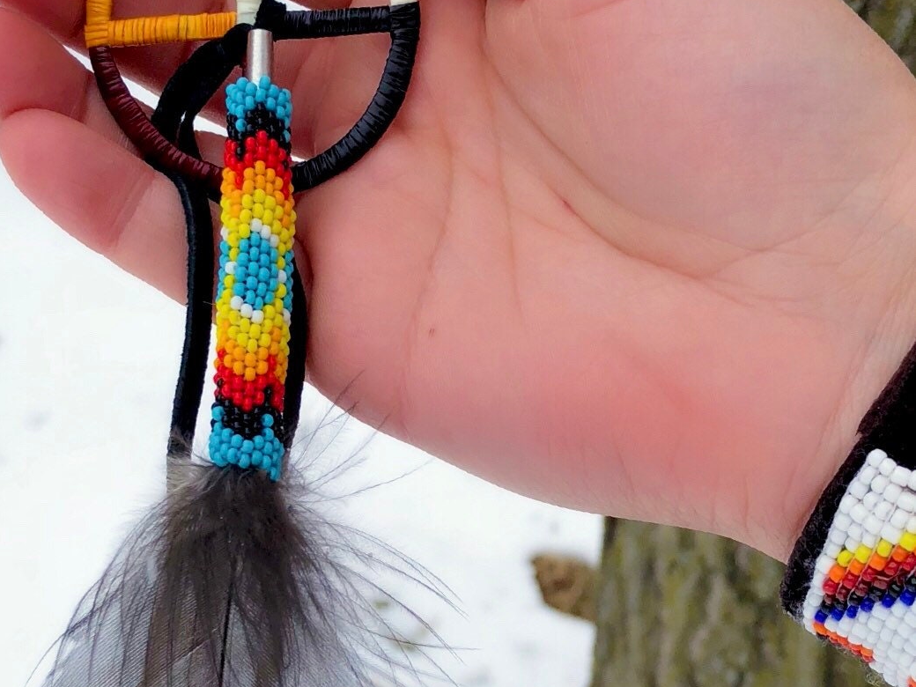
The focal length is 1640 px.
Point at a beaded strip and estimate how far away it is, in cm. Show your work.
Location: (253, 277)
Edges: (249, 466), (265, 76)
Size in the image = sqrt((265 - 249)**2 + (466 - 76)**2) = 390 px
Actual size ~ 6.1 cm
Distance = focal length * actual size / size in the image = 1640 * 6.1 / 390 = 25.7 cm
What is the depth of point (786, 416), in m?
0.248
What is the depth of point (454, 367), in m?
0.268
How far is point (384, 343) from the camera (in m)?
0.272
